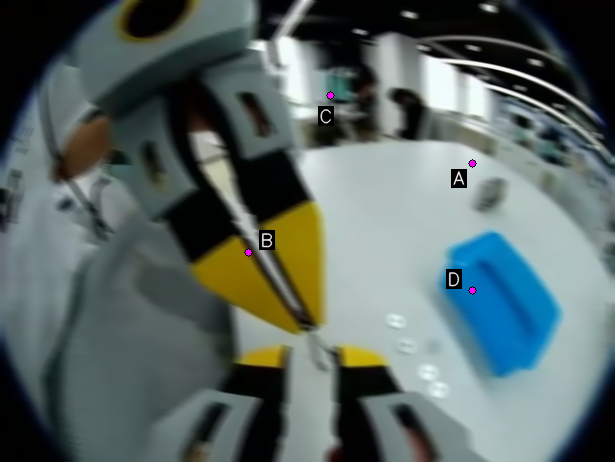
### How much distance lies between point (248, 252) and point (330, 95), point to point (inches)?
75.7 inches.

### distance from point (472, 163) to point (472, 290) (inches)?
28.4 inches.

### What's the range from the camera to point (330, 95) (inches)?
57.1 inches.

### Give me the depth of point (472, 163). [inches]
22.5 inches.

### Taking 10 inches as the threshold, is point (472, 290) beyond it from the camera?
No.

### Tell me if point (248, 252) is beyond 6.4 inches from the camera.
No.

